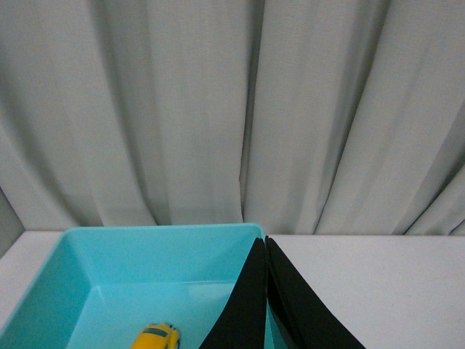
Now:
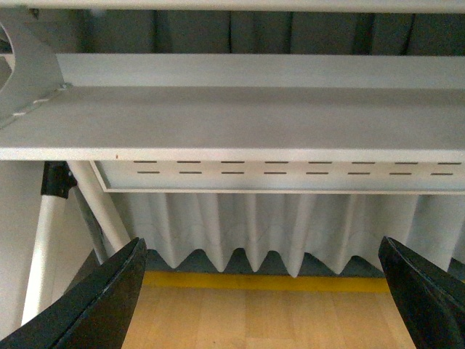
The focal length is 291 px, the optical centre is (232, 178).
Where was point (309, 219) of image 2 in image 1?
hidden
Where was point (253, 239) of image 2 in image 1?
hidden
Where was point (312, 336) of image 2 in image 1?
out of view
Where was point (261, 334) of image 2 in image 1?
out of view
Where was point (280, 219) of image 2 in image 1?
hidden
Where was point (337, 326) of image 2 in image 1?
out of view
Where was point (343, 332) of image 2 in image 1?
out of view
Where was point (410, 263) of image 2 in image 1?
on the gripper
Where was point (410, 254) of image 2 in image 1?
on the gripper
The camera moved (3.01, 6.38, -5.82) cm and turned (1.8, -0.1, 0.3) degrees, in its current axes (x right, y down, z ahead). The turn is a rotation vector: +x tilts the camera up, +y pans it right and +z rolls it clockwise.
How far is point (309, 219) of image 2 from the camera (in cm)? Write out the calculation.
Match in image 1: hidden, so can't triangulate
Estimated depth ≈ 68.7 cm
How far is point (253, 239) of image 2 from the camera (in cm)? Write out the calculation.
Match in image 1: hidden, so can't triangulate
Estimated depth ≈ 73.9 cm
